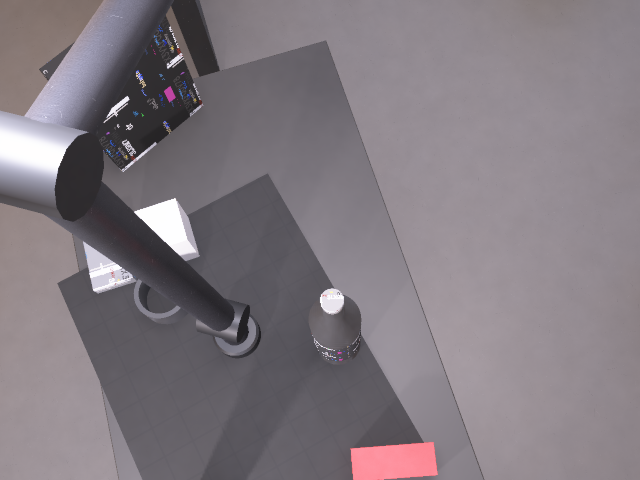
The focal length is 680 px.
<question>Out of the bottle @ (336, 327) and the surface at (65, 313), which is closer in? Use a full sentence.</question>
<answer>When the bottle @ (336, 327) and the surface at (65, 313) are compared by distance to the camera, the closer is the bottle @ (336, 327).</answer>
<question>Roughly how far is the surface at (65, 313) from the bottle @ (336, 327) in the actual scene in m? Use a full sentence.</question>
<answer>A string stretched from the surface at (65, 313) to the bottle @ (336, 327) would measure 1.39 meters.</answer>
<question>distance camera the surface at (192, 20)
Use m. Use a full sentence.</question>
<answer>In camera coordinates, the surface at (192, 20) has a depth of 1.96 meters.</answer>
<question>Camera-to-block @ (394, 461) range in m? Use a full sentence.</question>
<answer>The estimated depth of the block @ (394, 461) from the camera is 1.02 meters.</answer>
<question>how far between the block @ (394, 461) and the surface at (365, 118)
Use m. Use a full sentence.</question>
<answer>As the crow flies, the block @ (394, 461) to the surface at (365, 118) is 1.41 meters.</answer>
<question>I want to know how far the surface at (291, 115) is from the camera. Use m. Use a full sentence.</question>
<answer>The z-distance from the camera to the surface at (291, 115) is 1.30 meters.</answer>
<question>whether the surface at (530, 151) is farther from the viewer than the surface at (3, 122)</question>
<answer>Yes</answer>
